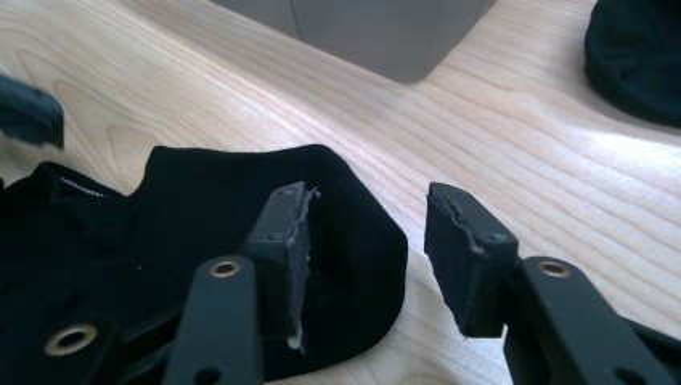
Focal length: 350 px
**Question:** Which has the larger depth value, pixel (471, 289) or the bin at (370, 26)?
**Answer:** bin at (370, 26)

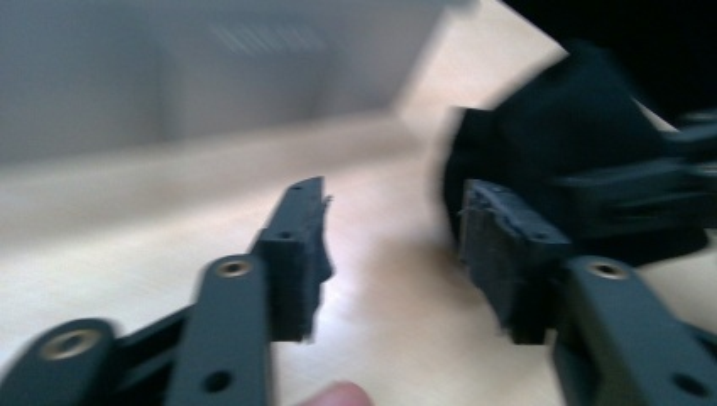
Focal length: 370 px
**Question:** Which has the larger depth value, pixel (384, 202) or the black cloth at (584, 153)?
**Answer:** pixel (384, 202)

